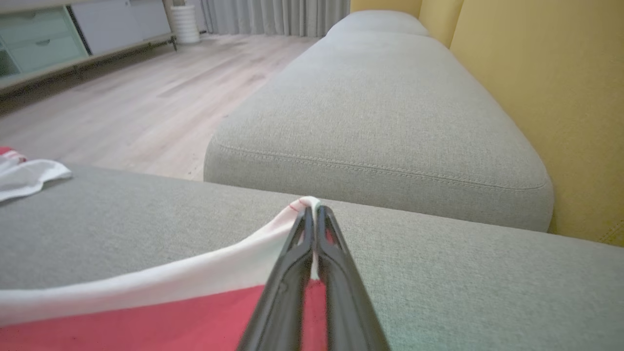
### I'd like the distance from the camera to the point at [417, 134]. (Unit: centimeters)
Approximately 35.7 centimeters.

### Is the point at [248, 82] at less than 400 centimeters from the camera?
Yes.

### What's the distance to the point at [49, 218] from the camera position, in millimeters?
Approximately 201 millimeters.

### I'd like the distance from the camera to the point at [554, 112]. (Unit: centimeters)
Approximately 38.0 centimeters.

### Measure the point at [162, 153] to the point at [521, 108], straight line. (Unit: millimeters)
Approximately 1154 millimeters.

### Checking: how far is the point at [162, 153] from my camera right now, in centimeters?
Approximately 97.8 centimeters.

